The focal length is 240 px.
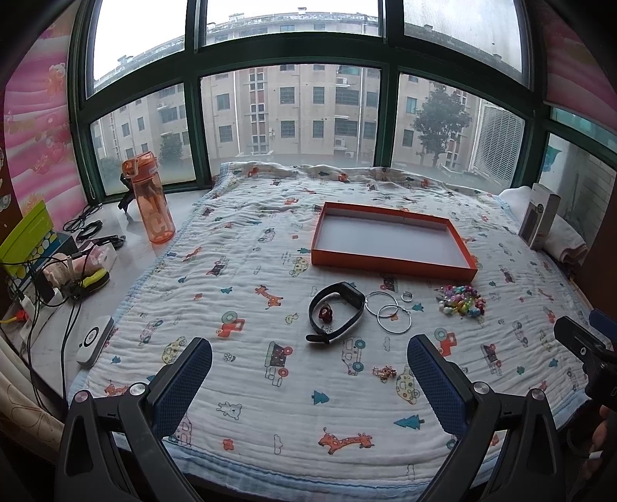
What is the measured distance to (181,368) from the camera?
0.08m

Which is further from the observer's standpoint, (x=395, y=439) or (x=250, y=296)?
(x=250, y=296)

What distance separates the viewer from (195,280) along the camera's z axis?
1.208 ft

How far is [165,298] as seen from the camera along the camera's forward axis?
33.6 centimetres

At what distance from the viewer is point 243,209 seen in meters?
0.55

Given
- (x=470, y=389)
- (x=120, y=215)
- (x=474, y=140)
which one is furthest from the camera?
(x=120, y=215)

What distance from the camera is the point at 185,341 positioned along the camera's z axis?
0.898 feet

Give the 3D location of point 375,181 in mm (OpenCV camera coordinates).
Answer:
(202, -263, 666)

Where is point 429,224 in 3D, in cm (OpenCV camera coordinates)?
(28.3, -10.2, 49.8)

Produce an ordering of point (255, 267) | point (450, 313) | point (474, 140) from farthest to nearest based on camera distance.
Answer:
point (474, 140), point (255, 267), point (450, 313)

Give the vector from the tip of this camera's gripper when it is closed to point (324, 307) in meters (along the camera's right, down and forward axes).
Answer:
(0.021, 0.017, 0.180)

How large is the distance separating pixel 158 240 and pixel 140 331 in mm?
275

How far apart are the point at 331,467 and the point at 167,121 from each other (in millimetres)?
975

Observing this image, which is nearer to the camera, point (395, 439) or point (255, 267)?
point (395, 439)

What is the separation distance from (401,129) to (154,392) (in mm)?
815

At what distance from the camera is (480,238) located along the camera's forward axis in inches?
18.91

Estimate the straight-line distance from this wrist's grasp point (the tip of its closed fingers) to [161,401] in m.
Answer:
0.09

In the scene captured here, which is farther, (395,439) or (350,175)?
(350,175)

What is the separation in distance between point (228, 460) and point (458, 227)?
649mm

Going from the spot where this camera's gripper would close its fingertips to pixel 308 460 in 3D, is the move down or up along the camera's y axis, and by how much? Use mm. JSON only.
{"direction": "down", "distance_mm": 143}

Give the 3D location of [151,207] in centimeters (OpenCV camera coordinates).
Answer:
(-35.4, -13.6, 43.6)

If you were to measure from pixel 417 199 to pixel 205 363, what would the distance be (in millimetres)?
678

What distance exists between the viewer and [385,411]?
0.679 ft

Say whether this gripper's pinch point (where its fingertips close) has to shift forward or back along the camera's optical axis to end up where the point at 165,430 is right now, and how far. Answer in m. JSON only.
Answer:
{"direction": "back", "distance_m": 0.074}

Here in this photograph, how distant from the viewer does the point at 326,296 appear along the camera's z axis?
34.2cm

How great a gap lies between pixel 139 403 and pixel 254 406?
0.19 m

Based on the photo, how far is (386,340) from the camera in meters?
0.28
